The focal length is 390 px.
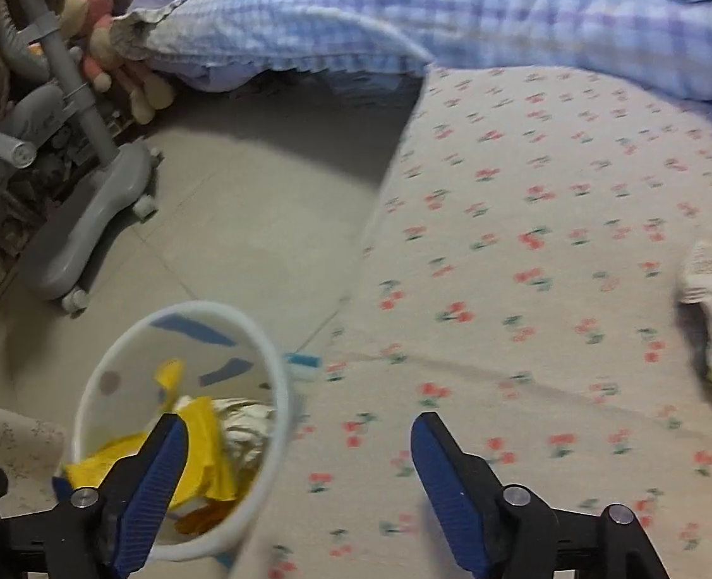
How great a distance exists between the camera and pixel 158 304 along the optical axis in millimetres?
735

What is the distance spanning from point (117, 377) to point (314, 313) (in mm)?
373

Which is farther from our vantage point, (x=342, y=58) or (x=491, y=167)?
(x=342, y=58)

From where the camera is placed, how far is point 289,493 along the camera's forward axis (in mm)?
173

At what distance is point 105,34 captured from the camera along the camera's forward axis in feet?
3.003

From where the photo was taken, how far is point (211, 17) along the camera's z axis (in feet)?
2.312

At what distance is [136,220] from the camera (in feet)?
3.124

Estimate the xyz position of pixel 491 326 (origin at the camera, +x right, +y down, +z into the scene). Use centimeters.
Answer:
(6.8, 1.7, 18.7)

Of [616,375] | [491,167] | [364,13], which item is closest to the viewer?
[616,375]

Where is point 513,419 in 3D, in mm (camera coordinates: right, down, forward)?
(72, 56, 158)

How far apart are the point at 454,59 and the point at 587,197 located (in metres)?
0.315

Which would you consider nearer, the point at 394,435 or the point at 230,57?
the point at 394,435

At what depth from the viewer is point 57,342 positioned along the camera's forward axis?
783 mm

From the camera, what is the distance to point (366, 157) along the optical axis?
0.801 m

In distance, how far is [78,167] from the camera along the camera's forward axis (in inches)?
47.19

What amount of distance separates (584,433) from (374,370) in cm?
11.0

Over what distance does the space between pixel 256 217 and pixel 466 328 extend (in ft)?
2.217
